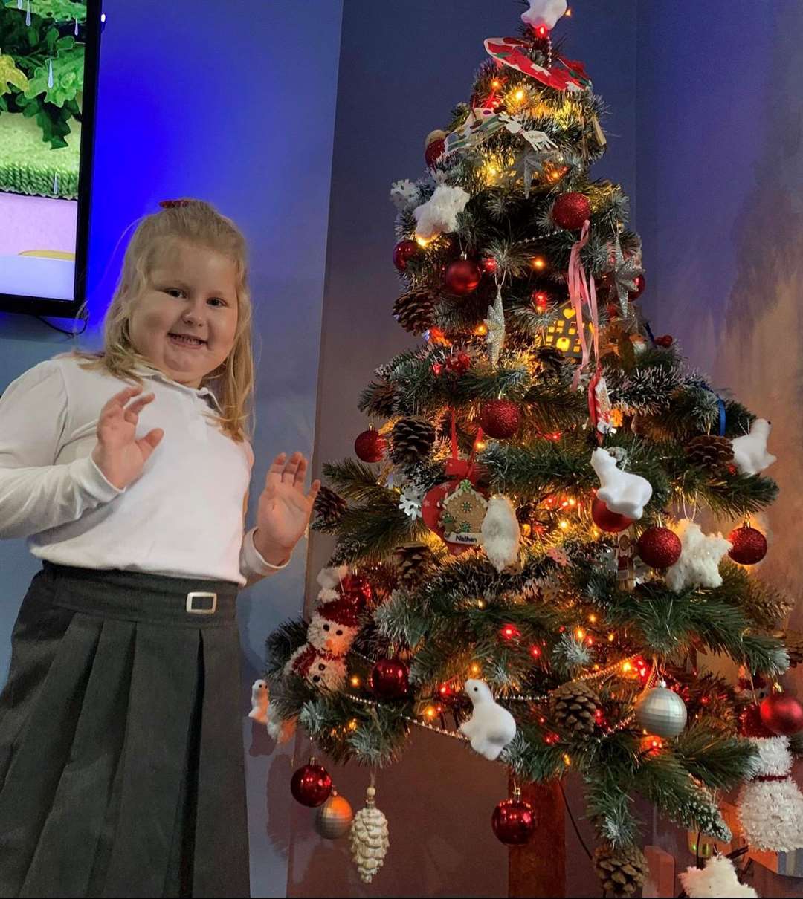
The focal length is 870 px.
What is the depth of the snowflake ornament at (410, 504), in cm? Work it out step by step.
Edges: (412, 483), (410, 519)
Physical size ~ 5.1 cm
Size in pixels = sqrt((412 - 410)**2 + (519 - 483)**2) = 36 px
Distance from the camera = focal length * physical size / size in pixels = 870 * 5.1 / 36 = 123.2 cm
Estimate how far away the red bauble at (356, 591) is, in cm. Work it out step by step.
Edges: (358, 575), (358, 612)
Physical size ~ 5.7 cm
Size in pixels = 612 - 575 = 37 px
Distance from the camera = focal length * physical size / size in pixels = 870 * 5.7 / 37 = 134.0 cm
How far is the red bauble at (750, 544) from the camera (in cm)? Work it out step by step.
Edges: (747, 523), (747, 566)
Physical size ~ 5.9 cm
Size in pixels = 566 - 523 = 43 px
Distance from the camera = focal length * physical size / size in pixels = 870 * 5.9 / 43 = 119.4 cm
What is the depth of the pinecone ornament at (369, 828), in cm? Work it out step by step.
Edges: (367, 787), (375, 876)
Physical size ~ 11.7 cm
Size in pixels = sqrt((375 - 367)**2 + (876 - 787)**2) = 89 px
Distance from the camera = focal length * physical size / size in pixels = 870 * 11.7 / 89 = 114.4 cm
